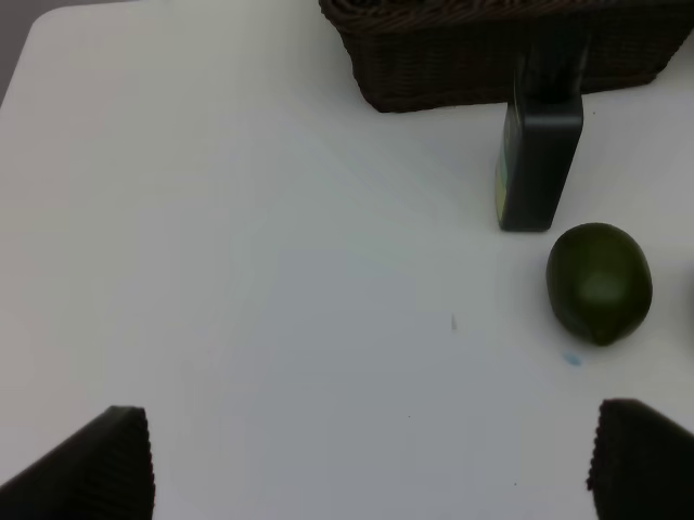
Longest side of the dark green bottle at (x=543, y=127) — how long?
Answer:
13.7 centimetres
